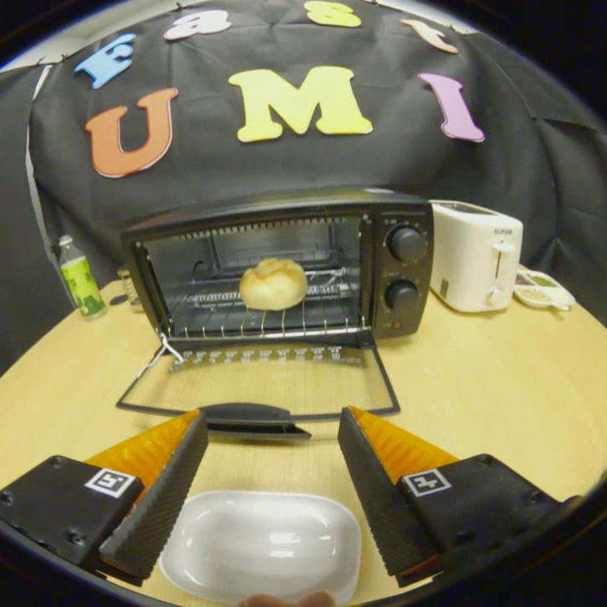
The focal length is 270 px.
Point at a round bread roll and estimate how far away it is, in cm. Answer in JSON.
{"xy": [272, 287], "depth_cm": 29.5}
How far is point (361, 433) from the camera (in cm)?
11.0
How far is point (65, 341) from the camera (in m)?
0.418
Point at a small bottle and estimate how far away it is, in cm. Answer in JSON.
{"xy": [70, 258], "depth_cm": 41.0}
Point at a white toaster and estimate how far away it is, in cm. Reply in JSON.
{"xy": [479, 234], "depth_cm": 27.5}
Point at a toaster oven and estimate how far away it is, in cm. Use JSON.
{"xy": [381, 285], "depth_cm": 26.7}
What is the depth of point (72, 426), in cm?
23.3
